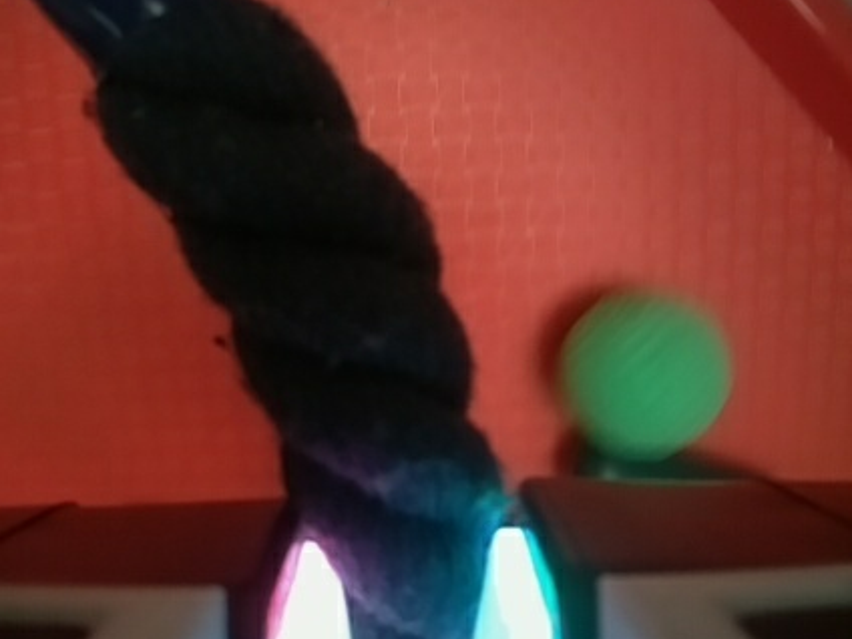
The green ball located at <644, 360> has a width of 50 millimeters.
The distance separating the green ball located at <644, 360> and the red tray located at <621, 89> is roughly 75 millimeters.
